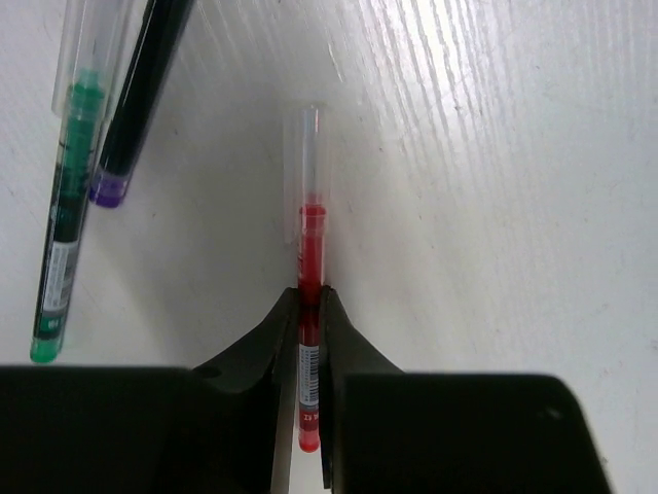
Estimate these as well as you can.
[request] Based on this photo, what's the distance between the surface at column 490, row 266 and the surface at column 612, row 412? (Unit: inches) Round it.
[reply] Just about 4 inches.
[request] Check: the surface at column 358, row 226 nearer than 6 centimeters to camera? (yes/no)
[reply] no
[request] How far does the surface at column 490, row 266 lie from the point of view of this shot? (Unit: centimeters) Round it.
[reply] About 15 centimeters.
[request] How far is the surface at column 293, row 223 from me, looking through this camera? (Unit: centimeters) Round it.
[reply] It's roughly 14 centimeters from the lens.
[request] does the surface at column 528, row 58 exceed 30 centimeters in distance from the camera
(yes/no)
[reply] no
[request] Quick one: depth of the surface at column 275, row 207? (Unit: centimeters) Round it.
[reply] Around 14 centimeters.
